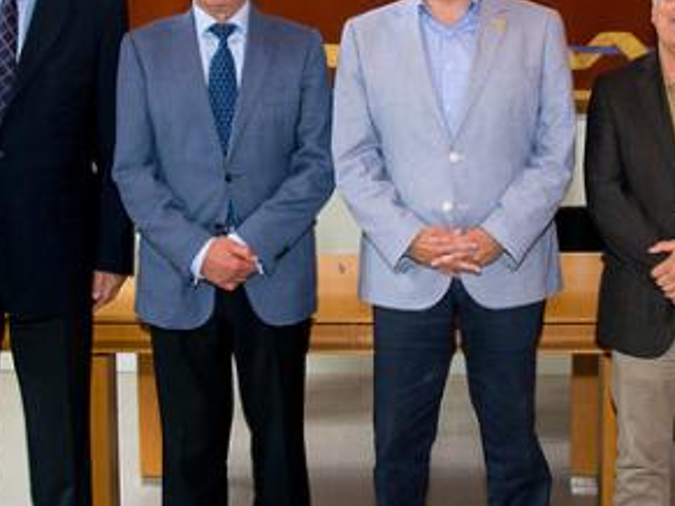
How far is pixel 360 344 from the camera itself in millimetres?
3683

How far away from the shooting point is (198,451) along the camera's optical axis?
3.26m

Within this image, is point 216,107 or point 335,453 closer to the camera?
point 216,107

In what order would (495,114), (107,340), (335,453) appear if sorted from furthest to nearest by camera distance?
(335,453)
(107,340)
(495,114)

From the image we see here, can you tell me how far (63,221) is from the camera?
3251mm

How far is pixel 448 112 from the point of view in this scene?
10.0ft

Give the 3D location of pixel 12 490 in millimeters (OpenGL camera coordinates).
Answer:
(-1007, -740, -4556)

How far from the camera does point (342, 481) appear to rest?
4660 mm

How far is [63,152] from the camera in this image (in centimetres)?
323

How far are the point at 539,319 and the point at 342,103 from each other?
0.64 metres

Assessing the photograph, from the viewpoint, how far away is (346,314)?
3769 mm

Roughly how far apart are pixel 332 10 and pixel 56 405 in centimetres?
311

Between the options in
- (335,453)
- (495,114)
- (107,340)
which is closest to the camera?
(495,114)

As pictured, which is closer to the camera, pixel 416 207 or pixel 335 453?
pixel 416 207

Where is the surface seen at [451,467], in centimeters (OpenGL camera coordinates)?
(38, -72, -479)

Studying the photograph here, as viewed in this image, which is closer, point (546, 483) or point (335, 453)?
point (546, 483)

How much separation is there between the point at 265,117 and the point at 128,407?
290 centimetres

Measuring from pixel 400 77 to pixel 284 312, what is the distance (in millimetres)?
571

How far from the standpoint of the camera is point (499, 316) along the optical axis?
305 cm

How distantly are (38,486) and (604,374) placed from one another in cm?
143

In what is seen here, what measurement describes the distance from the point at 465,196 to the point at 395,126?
8.4 inches

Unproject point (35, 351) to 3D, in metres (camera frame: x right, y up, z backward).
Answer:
(-0.69, -0.22, -3.32)

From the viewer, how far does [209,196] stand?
315 cm
